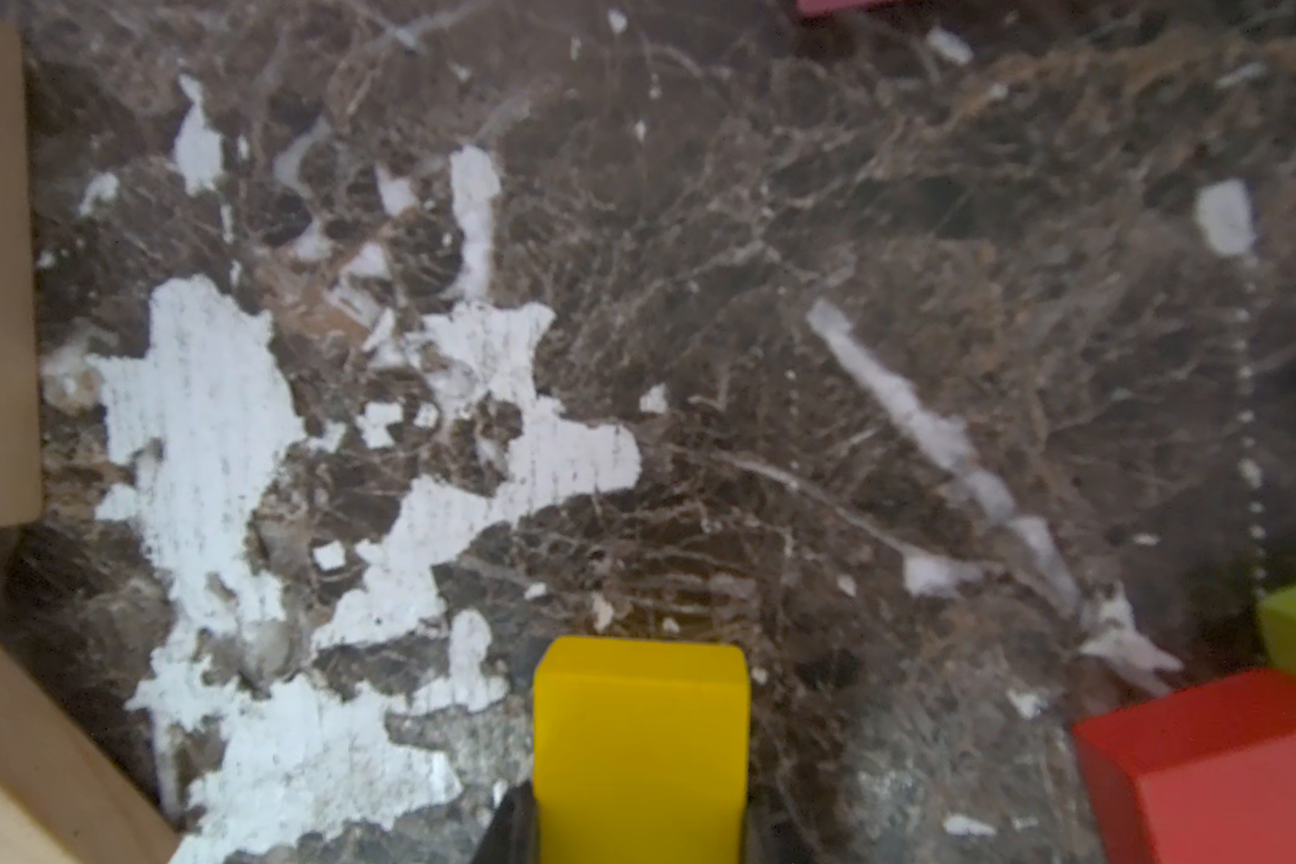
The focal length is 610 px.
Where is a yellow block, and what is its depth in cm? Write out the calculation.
Position in the image: (639, 706)
Endpoints: (539, 827), (741, 827)
Apparent size = 741 - 539 = 202 px
Physical size ≈ 2.7 cm
Distance from the camera = focal length × physical size / apparent size = 610 × 2.7 / 202 = 8.2 cm
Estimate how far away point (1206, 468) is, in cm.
8.9
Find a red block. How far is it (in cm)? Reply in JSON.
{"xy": [1237, 774], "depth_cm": 7.8}
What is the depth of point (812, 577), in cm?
9.6
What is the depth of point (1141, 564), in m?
0.091
